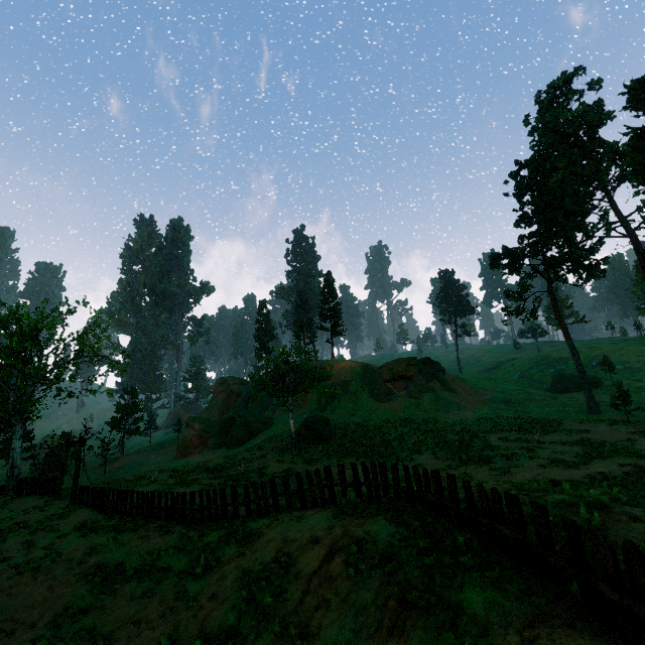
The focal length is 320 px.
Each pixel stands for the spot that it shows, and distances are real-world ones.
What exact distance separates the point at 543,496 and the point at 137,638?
11.7 m

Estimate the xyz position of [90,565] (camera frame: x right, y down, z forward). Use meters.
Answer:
(-9.09, 9.52, 12.62)

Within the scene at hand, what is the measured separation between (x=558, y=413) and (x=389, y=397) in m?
18.0

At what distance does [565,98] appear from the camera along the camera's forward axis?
138 ft

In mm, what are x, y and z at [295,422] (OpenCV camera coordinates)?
(-3424, 12855, 41344)

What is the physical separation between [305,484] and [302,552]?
1124cm

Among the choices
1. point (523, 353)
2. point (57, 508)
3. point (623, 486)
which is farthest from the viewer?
point (523, 353)

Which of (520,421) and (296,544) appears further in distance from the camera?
(520,421)

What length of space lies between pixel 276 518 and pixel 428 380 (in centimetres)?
3811

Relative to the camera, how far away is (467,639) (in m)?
4.43

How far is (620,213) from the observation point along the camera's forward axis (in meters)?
38.2

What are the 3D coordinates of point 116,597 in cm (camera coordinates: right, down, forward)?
(-686, 914, 1073)

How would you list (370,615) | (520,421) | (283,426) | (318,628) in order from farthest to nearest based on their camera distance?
(283,426), (520,421), (318,628), (370,615)

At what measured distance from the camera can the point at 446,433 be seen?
29.5m

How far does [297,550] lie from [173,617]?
13.7ft

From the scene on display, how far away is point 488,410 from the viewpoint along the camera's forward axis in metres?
36.9

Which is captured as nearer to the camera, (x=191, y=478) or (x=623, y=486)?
(x=623, y=486)

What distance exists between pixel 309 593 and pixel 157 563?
762cm

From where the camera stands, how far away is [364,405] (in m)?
42.8

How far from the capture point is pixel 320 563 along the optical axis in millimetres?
7812

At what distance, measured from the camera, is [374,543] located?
726cm

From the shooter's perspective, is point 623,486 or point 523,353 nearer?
point 623,486

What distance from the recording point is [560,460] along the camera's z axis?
753 inches
